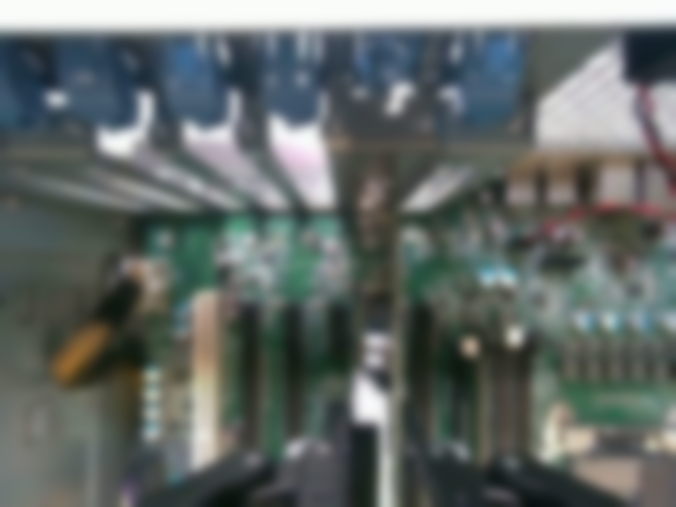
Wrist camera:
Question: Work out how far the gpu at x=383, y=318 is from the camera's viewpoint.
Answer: 5.7 in

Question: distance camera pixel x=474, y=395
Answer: 7.2 in

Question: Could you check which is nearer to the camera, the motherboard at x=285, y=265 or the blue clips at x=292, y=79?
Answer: the blue clips

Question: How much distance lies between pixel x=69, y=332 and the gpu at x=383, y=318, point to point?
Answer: 4.8 in

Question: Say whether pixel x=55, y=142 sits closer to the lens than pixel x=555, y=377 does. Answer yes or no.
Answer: yes

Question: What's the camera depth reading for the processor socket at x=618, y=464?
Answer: 7.7 in

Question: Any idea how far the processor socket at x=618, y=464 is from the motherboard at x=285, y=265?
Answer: 7.3 in

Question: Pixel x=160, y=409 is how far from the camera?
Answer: 7.8 in

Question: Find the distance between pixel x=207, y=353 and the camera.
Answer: 7.6 in

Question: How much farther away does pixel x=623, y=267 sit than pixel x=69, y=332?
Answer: 1.3 in

